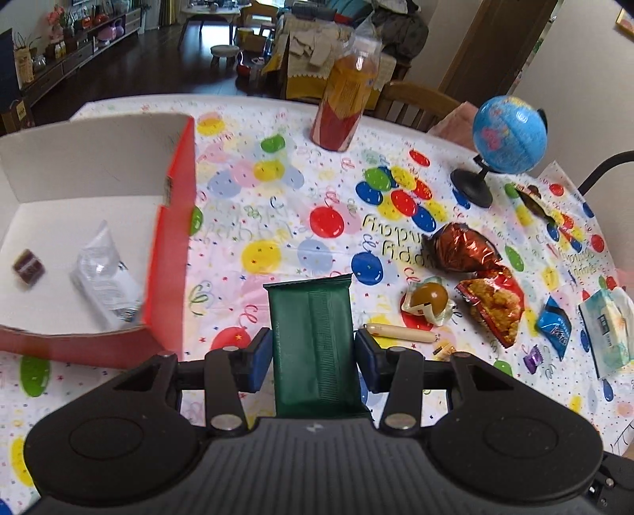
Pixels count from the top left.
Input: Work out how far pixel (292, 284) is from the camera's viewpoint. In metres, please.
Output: About 0.167 metres
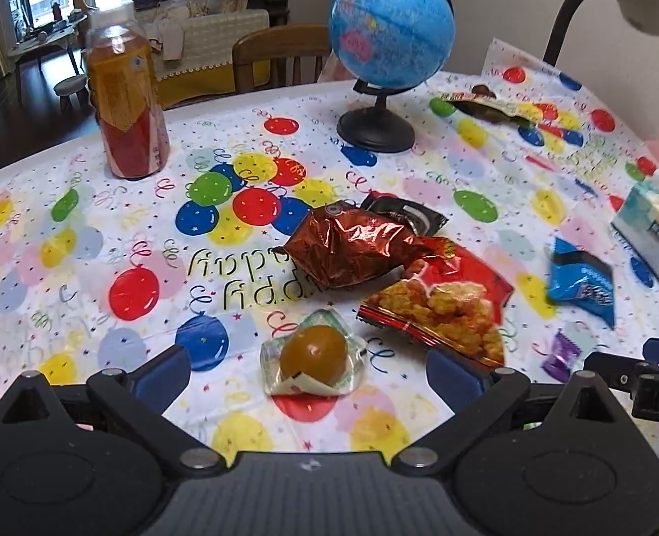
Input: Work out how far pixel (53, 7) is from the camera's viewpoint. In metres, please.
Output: About 2.227 metres
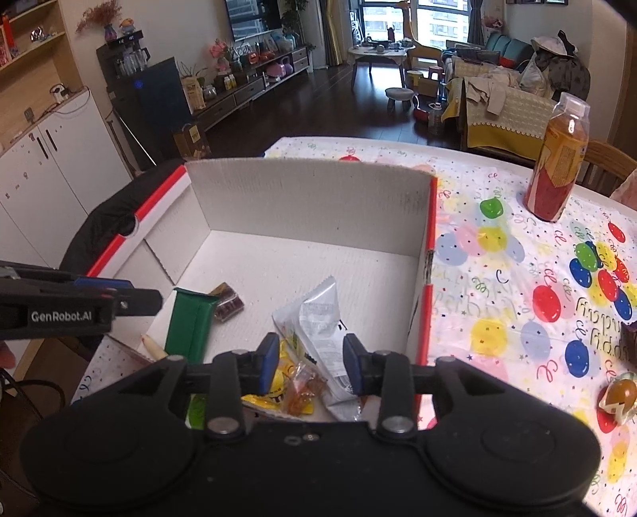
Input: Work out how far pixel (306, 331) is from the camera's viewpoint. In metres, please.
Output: About 0.233 metres
